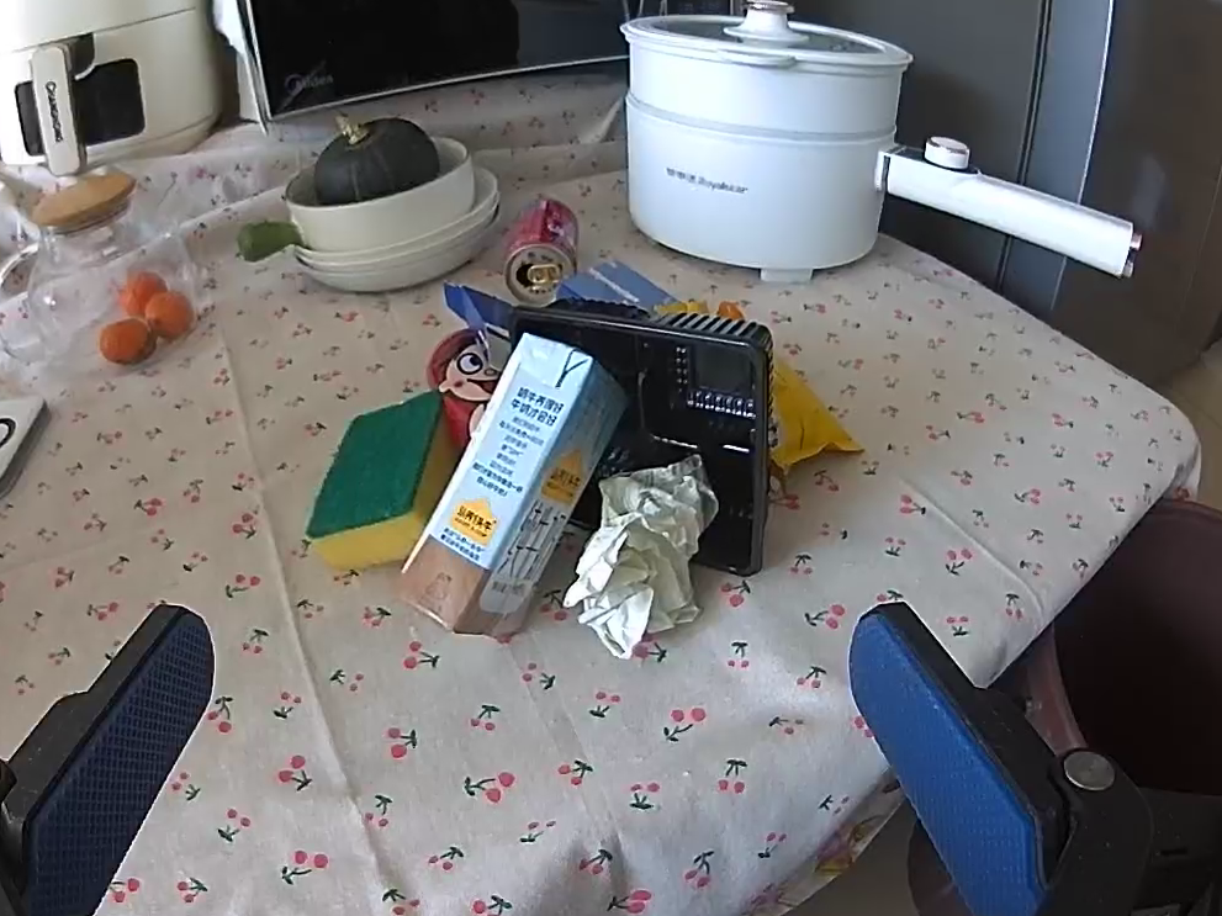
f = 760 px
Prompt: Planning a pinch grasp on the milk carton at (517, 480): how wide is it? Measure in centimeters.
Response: 5.0 centimeters

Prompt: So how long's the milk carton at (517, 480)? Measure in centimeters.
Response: 11.8 centimeters

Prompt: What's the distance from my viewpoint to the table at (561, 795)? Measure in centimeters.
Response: 24.9 centimeters

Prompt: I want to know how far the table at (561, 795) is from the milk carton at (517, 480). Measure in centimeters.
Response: 12.1 centimeters

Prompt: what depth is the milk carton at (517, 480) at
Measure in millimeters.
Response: 285 millimeters

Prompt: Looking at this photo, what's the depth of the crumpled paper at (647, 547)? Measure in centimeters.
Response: 28.6 centimeters

